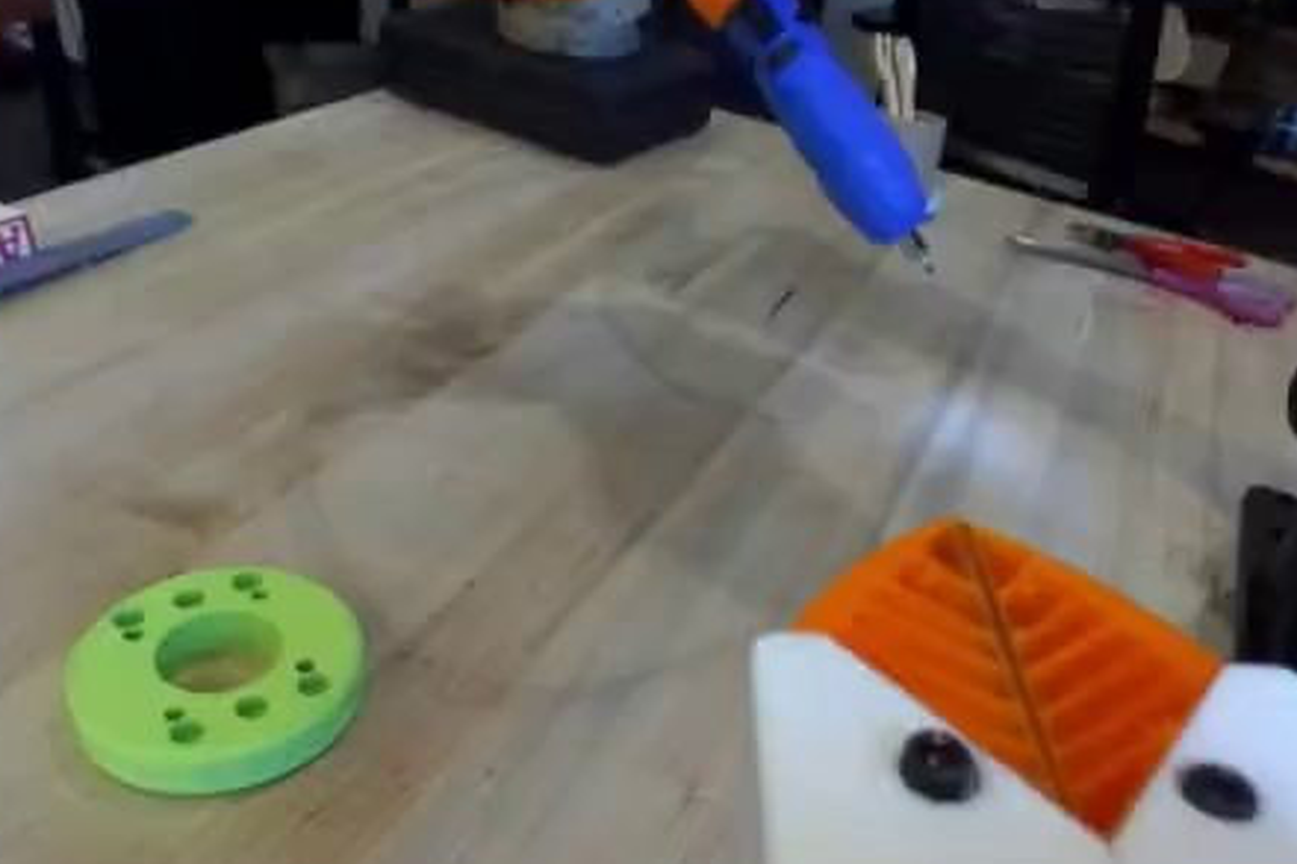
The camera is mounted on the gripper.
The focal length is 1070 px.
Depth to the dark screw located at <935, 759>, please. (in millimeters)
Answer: Roughly 111 millimeters.
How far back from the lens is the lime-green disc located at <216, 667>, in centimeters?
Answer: It's 36 centimeters away.
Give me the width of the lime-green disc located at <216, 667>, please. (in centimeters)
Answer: 9 centimeters or so.
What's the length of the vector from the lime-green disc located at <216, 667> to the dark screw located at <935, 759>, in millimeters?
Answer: Roughly 315 millimeters in a straight line.
